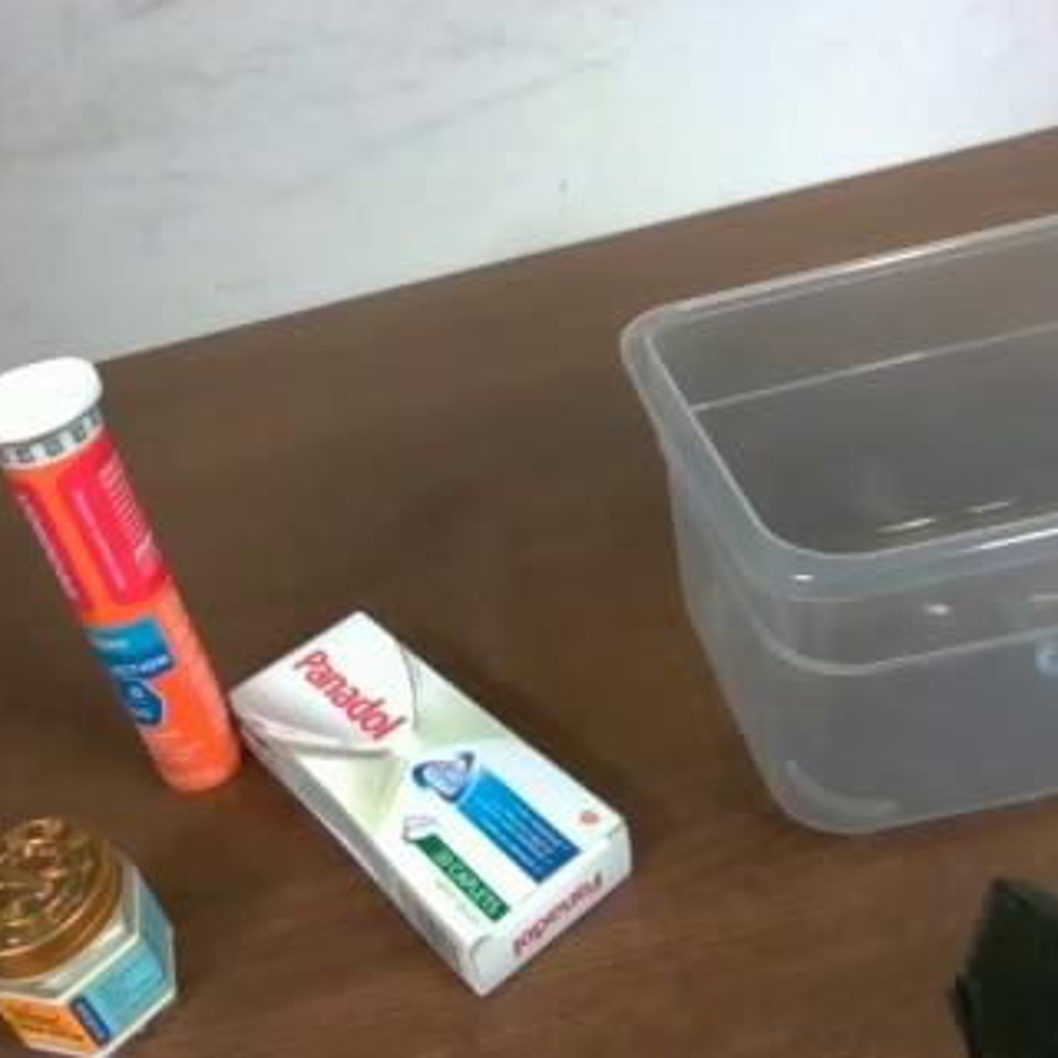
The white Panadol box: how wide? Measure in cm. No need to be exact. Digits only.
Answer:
5
